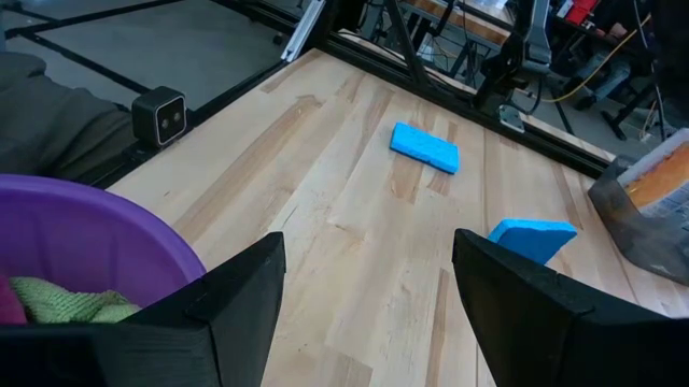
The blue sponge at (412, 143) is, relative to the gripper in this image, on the right.
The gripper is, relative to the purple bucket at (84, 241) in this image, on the right.
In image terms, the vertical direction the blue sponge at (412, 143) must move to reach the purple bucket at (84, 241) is down.
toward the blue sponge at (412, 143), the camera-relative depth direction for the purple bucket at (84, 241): farther
